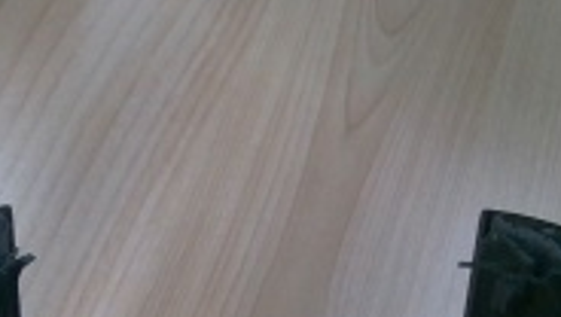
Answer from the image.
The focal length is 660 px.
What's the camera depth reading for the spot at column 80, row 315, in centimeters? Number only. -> 18.4
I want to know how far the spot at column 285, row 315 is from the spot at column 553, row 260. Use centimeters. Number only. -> 12.7
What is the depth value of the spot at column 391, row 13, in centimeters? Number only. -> 27.2
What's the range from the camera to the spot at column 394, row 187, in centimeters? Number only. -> 24.1
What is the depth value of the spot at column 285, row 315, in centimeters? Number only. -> 20.7
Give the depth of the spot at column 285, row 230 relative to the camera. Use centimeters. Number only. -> 21.9
